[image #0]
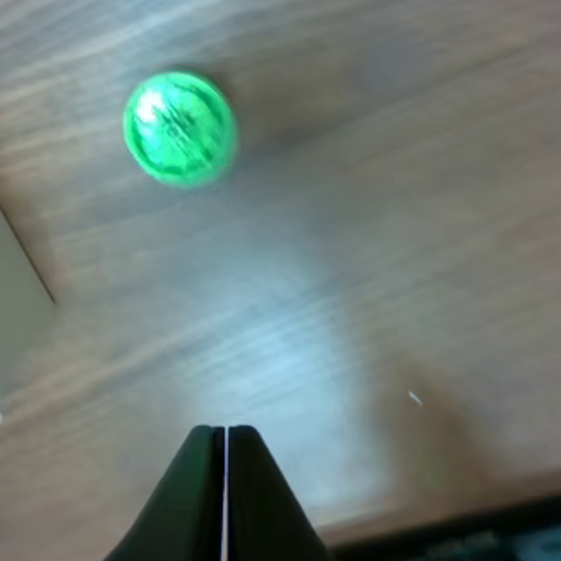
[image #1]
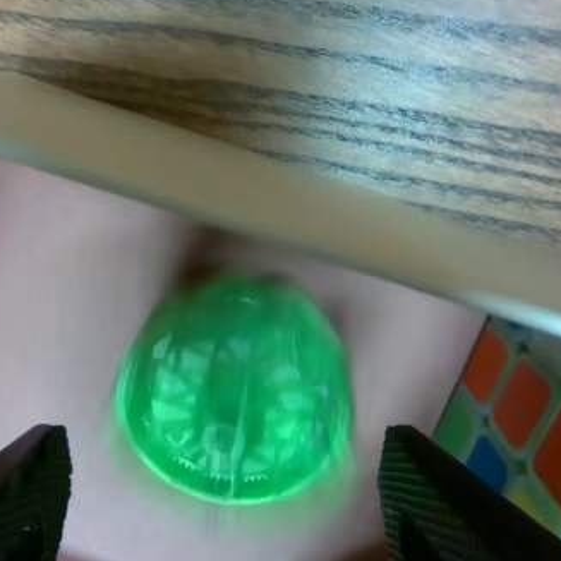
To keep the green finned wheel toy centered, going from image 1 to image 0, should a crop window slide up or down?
up
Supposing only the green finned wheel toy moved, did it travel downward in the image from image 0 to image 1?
yes
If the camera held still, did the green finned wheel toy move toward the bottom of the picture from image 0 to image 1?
yes
